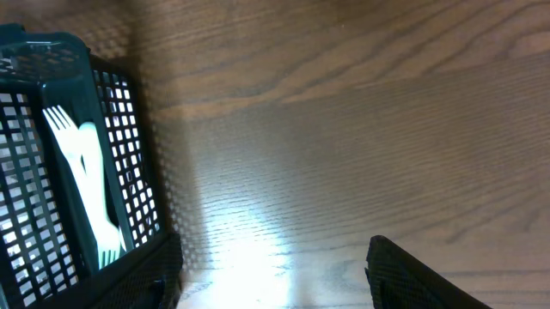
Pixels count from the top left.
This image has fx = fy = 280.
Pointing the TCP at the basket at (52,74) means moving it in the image up.
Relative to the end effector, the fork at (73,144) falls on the left.
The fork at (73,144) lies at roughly 0.288 m from the camera.
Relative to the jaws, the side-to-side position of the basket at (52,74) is 0.211 m to the left.
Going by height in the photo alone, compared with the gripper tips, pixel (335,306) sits lower.
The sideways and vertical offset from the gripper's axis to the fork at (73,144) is 0.209 m to the left and 0.040 m down.
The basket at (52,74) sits 0.263 m from the camera.
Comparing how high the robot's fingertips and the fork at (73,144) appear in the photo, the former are lower.
